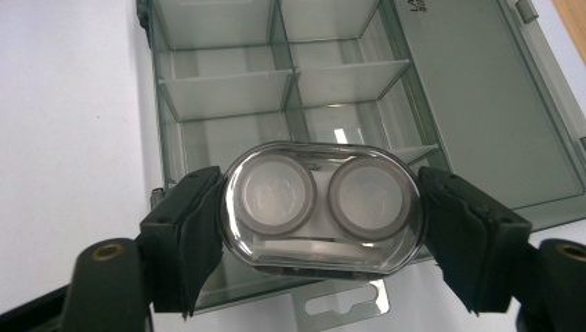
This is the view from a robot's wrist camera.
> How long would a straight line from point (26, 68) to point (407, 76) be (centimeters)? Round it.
21 centimeters
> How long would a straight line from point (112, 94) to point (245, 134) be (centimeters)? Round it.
8 centimeters
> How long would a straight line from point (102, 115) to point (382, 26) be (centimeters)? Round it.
18 centimeters
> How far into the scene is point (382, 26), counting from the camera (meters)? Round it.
0.20 meters
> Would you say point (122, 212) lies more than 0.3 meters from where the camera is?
No
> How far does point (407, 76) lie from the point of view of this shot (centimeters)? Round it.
16 centimeters
